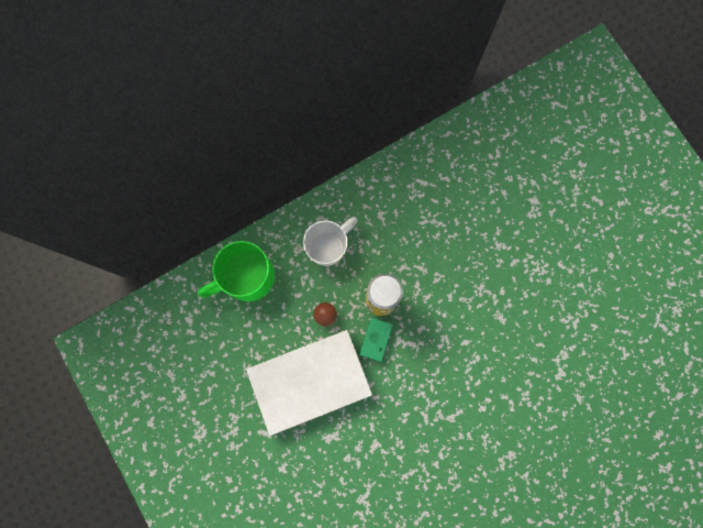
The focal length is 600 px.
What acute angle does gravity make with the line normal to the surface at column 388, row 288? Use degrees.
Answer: Around 0 deg.
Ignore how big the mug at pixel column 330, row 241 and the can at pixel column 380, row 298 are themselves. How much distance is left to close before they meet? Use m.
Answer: Around 0.066 m.
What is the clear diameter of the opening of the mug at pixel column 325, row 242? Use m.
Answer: Around 0.068 m.
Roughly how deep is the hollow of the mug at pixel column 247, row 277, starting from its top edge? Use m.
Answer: Around 0.076 m.
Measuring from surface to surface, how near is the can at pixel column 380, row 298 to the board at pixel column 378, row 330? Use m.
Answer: Around 0.008 m.
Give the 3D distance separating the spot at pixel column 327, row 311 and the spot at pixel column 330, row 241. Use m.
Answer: Around 0.129 m.
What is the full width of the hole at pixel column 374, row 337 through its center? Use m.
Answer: Around 0.019 m.
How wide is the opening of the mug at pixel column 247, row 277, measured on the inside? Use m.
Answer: Around 0.084 m.
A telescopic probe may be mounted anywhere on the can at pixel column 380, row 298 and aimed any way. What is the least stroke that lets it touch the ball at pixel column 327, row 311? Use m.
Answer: Around 0.051 m.
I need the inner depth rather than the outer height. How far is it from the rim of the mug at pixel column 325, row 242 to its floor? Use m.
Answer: Around 0.057 m.
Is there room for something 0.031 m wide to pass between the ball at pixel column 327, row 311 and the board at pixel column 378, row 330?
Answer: Yes.
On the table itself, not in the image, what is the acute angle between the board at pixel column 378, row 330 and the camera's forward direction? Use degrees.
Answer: Around 18 deg.
